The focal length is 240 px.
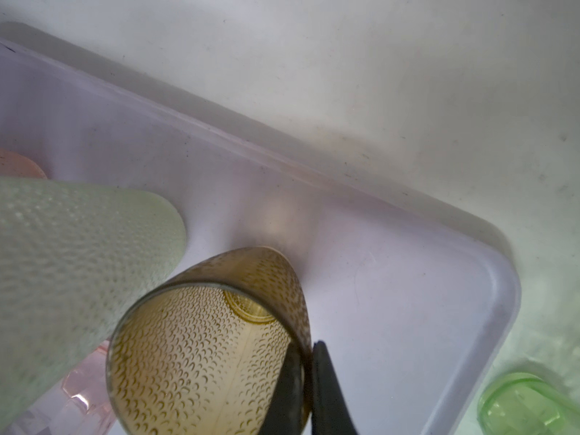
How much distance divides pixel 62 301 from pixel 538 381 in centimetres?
25.0

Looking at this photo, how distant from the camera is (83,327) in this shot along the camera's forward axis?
3.47 inches

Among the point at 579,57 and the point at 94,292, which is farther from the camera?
the point at 579,57

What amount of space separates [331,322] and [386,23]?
0.565 feet

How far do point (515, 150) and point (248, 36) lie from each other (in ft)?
0.550

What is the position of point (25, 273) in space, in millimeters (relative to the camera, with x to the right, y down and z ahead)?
(-70, 14, 71)

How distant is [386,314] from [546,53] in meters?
0.168

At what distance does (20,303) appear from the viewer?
6.8 centimetres

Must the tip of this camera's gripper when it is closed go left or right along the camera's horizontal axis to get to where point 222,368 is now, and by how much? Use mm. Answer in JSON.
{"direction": "left", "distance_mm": 40}

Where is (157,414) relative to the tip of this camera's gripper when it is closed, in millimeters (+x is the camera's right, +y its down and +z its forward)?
(-57, 23, 6)

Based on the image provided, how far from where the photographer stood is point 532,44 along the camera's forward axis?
0.125 metres

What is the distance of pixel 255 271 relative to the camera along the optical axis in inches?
3.91

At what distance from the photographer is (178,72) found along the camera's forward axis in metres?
0.149

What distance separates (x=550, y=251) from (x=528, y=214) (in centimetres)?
2.7

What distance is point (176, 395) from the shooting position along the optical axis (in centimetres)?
11.0

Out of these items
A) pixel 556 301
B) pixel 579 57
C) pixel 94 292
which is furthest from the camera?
pixel 556 301

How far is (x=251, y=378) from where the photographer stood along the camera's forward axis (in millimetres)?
129

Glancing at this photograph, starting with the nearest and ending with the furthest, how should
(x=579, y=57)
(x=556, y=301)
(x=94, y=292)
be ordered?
(x=94, y=292) → (x=579, y=57) → (x=556, y=301)

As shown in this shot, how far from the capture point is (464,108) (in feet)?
0.438

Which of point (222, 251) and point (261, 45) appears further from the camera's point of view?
point (222, 251)

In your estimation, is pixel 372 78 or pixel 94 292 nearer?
pixel 94 292

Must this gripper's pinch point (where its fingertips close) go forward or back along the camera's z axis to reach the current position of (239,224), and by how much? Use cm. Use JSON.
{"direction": "forward", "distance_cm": 6.3}

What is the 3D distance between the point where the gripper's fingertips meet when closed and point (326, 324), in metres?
0.073

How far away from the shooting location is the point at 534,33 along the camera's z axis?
4.87 inches

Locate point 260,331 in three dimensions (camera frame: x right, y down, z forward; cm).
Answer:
(-1.8, 6.7, 15.8)

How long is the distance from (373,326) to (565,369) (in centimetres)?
13.3

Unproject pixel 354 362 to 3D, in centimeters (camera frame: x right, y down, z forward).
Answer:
(4.5, 9.3, 16.5)
